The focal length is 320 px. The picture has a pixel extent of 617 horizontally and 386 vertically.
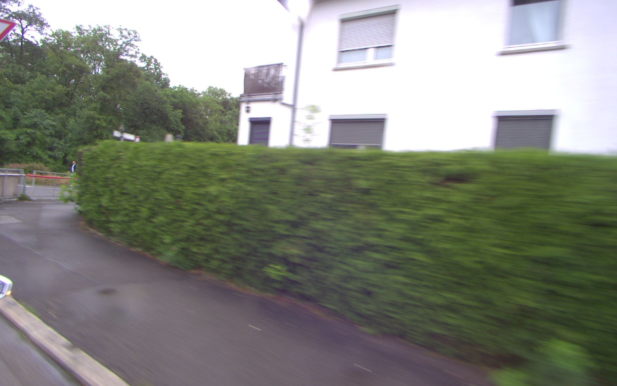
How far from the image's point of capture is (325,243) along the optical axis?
3.66 meters

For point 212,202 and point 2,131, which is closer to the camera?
point 212,202

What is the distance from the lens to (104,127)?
29.2 meters

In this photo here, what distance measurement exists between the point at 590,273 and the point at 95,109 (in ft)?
116

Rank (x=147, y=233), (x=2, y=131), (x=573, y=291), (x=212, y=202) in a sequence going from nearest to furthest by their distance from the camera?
(x=573, y=291), (x=212, y=202), (x=147, y=233), (x=2, y=131)

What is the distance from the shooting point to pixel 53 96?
3186cm

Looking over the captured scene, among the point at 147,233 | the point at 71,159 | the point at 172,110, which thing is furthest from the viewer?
the point at 172,110

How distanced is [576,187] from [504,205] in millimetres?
514

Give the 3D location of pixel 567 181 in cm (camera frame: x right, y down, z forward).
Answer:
(206, -16, 253)

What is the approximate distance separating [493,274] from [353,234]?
134 cm

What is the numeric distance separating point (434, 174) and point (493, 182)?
21.2 inches

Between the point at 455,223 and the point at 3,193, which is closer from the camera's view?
the point at 455,223

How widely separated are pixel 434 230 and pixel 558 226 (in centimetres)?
94

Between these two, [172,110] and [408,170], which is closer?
[408,170]

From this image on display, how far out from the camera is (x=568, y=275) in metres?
2.53

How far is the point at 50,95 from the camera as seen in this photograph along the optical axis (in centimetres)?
3242

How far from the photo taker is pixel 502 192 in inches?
107

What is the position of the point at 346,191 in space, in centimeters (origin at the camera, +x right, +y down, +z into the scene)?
(41, -11, 353)

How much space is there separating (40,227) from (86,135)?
26664 mm

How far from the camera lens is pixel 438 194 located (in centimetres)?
303

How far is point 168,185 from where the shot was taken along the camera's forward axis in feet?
16.6

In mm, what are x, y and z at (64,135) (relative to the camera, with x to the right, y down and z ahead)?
(-22559, -5879, 29196)

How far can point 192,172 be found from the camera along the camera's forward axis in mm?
4812
